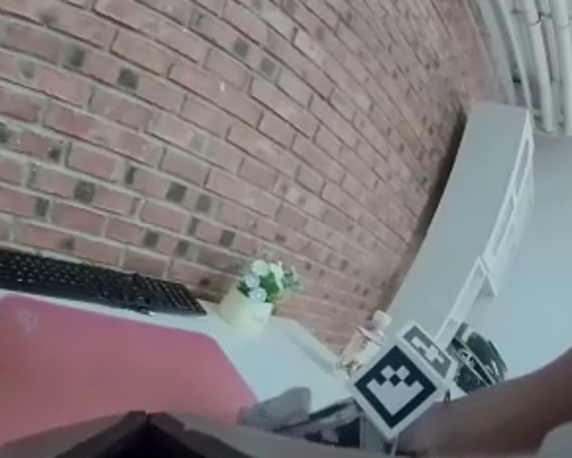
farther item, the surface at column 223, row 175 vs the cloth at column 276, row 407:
The surface at column 223, row 175.
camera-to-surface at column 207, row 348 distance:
49.3 cm.
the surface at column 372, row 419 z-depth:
24.1 cm.
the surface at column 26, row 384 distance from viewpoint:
18.7 cm.
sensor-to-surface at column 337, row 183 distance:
97.6 cm.
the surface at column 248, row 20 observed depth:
62.4 cm.
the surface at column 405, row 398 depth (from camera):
23.9 cm.
